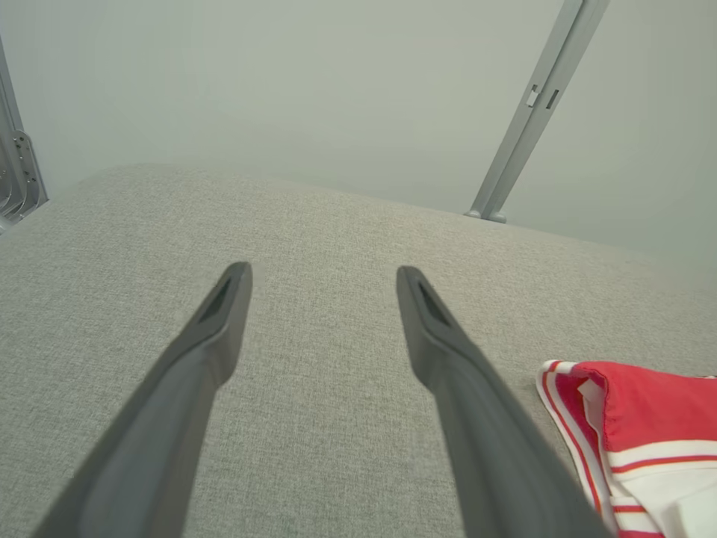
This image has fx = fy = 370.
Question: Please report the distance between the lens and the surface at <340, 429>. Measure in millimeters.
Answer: 207 millimeters

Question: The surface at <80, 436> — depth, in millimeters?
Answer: 167 millimeters

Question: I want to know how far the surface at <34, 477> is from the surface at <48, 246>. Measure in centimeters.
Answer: 18.3 centimeters

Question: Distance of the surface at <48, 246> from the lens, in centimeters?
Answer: 25.7 centimeters

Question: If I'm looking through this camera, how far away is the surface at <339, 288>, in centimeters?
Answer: 28.6 centimeters

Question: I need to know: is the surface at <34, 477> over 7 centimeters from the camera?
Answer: Yes

